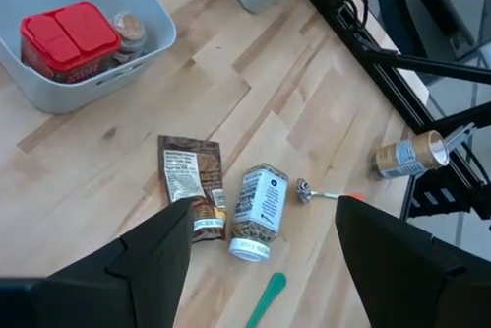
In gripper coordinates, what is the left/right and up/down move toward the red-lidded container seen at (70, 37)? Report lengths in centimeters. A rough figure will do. 14 centimeters to the left, then 6 centimeters up
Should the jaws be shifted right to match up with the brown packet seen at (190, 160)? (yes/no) no
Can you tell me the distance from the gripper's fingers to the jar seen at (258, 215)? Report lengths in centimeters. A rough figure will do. roughly 25 centimeters
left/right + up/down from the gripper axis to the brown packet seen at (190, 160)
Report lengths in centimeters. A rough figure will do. 7 centimeters to the left, then 8 centimeters down
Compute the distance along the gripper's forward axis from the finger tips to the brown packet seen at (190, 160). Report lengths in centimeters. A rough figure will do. roughly 25 centimeters
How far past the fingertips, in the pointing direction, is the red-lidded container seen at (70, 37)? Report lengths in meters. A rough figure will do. roughly 0.17 meters
